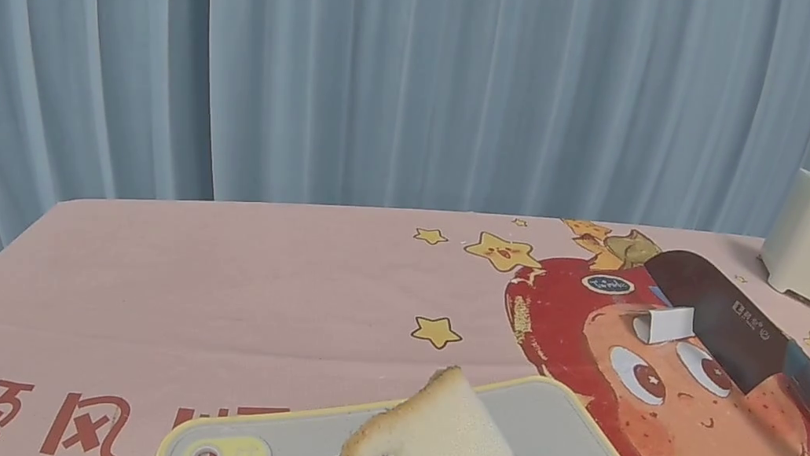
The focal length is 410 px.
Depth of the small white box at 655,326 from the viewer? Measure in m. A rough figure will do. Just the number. 0.30
